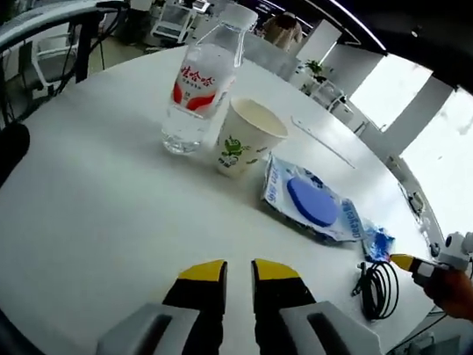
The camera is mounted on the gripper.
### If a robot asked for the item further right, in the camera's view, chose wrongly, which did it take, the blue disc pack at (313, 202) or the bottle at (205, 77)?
The bottle.

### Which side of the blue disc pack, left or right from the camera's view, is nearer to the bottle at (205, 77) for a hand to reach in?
Left.

